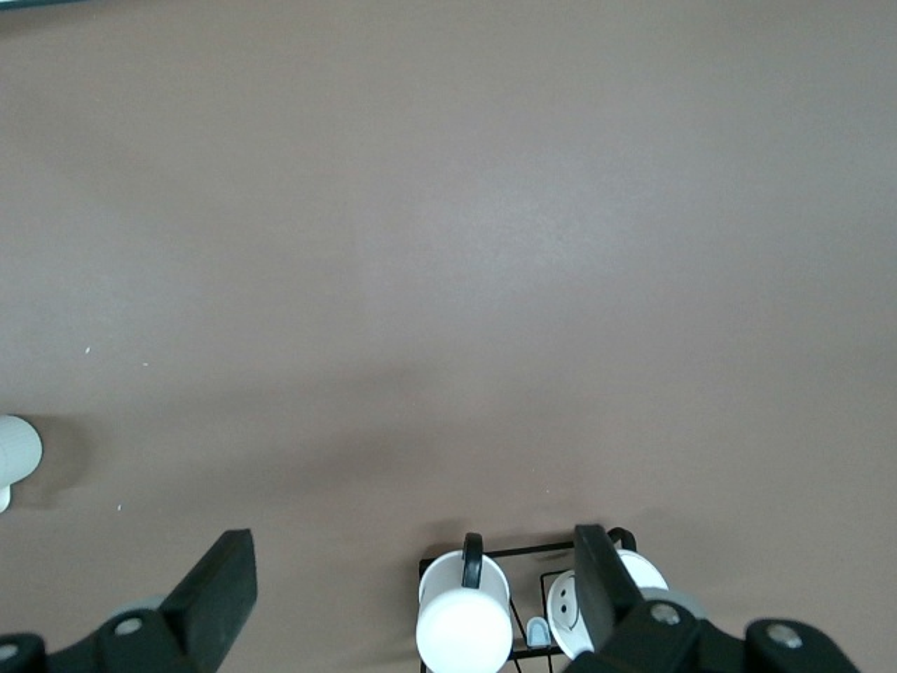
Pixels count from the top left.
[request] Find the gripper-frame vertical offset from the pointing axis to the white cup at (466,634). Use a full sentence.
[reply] The up/down move of the end effector in its own frame that lines it up with the white cup at (466,634) is 232mm down.
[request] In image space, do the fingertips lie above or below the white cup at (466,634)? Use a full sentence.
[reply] The fingertips appear above the white cup at (466,634) in the photo.
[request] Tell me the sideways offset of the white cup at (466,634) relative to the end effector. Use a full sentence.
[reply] Seen from the wrist camera, the white cup at (466,634) is offset from the fingertips by 26mm to the right.
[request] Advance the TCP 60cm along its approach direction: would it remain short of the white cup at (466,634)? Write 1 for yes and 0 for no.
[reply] 0
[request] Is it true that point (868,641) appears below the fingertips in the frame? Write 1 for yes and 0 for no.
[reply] 1.
